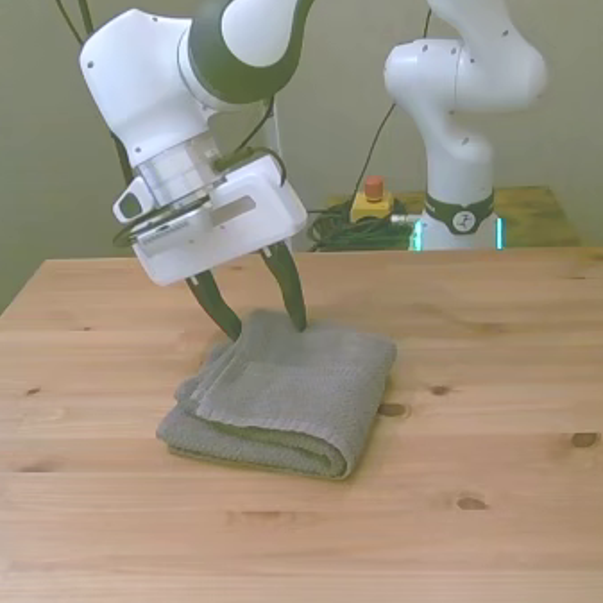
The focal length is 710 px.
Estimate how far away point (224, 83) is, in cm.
62.1
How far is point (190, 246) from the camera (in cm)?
73.9
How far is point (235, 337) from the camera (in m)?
0.79
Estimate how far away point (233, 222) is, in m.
0.71
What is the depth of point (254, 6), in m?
0.61
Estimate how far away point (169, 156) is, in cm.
67.3
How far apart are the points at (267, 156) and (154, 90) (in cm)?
12.0
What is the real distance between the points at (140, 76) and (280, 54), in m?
0.14
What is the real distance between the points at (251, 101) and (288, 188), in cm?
9.5
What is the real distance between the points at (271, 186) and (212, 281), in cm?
15.5
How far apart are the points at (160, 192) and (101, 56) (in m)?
0.13
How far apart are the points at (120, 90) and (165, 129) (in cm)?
5.2
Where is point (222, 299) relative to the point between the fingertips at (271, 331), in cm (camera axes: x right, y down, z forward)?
-5.5, -3.6, 0.7
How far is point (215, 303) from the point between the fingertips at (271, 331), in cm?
6.8
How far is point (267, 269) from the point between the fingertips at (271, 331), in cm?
8.4
